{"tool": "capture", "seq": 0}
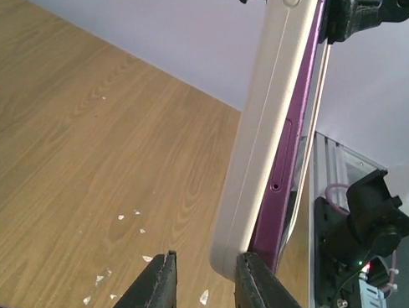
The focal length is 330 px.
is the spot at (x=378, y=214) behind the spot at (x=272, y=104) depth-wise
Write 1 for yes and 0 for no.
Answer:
1
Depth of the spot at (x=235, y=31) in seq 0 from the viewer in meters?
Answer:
0.636 m
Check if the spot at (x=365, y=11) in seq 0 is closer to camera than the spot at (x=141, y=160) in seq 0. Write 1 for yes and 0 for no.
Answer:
1
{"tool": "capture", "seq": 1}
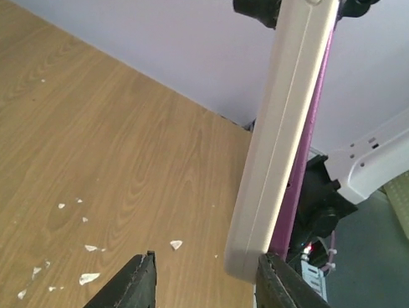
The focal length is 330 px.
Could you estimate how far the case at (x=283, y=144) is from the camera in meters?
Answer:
0.084 m
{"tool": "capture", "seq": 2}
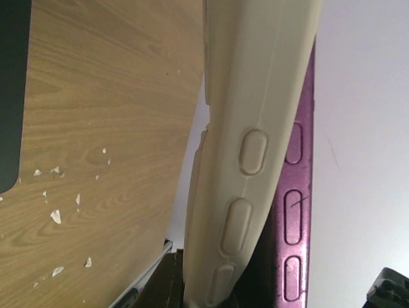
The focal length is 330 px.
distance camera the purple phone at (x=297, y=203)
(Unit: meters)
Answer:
0.063 m
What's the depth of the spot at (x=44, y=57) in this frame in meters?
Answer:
0.250 m
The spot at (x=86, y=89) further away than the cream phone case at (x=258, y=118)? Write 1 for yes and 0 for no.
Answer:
1
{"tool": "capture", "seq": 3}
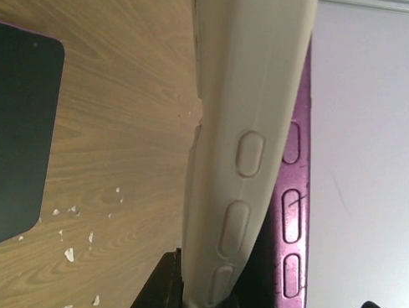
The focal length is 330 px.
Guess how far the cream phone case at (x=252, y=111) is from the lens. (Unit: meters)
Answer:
0.047 m
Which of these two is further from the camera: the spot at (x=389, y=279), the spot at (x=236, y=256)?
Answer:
The spot at (x=389, y=279)
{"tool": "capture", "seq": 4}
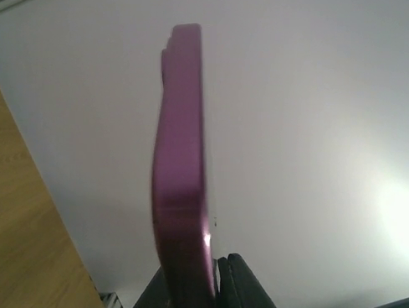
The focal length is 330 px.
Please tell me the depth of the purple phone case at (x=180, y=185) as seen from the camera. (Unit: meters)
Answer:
0.055 m
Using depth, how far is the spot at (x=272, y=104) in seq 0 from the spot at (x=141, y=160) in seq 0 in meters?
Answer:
0.413 m
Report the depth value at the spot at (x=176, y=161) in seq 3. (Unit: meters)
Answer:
0.566 m
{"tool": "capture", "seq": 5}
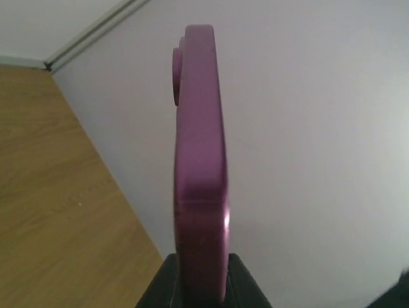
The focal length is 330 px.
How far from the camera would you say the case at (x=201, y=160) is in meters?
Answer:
0.054 m
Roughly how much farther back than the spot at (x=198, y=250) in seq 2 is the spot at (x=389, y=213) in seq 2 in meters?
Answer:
0.632 m
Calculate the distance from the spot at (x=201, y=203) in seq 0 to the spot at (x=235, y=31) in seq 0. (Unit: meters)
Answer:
0.354 m
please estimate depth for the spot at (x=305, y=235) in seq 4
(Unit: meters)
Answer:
0.793 m
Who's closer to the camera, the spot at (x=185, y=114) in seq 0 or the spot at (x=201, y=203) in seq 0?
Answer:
The spot at (x=201, y=203) in seq 0
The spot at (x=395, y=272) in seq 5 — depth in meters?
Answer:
0.763 m
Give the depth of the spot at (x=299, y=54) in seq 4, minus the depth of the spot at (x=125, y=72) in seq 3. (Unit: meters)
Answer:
0.377 m
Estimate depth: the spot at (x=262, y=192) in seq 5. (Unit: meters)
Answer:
0.788 m
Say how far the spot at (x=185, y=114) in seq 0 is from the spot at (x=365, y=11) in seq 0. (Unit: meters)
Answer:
0.464 m
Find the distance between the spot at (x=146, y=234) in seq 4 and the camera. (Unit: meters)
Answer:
0.803 m
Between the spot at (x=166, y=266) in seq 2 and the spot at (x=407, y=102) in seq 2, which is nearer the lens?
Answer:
The spot at (x=166, y=266) in seq 2
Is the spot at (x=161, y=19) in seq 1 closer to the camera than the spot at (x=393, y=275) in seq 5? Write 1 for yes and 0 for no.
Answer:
1
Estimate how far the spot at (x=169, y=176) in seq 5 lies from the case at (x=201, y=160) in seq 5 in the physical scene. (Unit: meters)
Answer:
0.774 m
